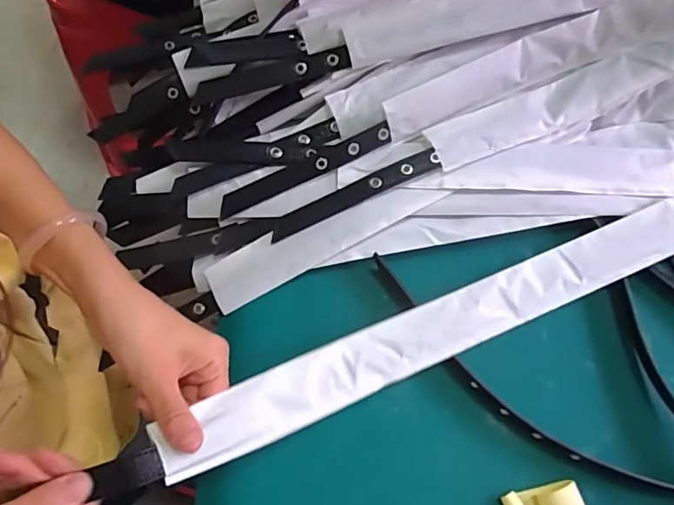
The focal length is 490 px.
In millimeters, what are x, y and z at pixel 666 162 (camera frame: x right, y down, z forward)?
(292, -80, 463)

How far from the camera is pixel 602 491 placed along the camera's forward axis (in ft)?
1.235

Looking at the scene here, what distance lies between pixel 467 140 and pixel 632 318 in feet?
0.666

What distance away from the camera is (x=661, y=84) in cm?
47.4

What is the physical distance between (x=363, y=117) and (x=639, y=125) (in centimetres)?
26.4

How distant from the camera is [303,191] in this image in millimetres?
418

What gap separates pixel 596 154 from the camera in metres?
0.458

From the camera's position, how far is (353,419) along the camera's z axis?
0.390 metres

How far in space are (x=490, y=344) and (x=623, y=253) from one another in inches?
5.68

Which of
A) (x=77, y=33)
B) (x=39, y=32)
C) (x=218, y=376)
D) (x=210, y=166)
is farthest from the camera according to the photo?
(x=39, y=32)

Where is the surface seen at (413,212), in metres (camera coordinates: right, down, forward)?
(0.063, -0.033, 0.423)

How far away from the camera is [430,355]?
15.05 inches

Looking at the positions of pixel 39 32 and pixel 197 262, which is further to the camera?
pixel 39 32

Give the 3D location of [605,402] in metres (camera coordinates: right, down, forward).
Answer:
(0.216, 0.122, 0.407)

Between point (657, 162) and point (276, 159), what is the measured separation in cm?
34.0

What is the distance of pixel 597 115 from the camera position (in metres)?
0.455

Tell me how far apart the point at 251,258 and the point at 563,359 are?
0.271 meters

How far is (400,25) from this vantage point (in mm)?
430

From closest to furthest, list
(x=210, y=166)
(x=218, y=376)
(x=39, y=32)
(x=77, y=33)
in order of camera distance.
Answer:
(x=218, y=376), (x=210, y=166), (x=77, y=33), (x=39, y=32)

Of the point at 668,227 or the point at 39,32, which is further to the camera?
the point at 39,32

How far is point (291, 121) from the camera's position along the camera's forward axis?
0.442 m

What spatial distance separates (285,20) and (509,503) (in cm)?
44.0

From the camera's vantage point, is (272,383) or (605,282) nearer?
(272,383)
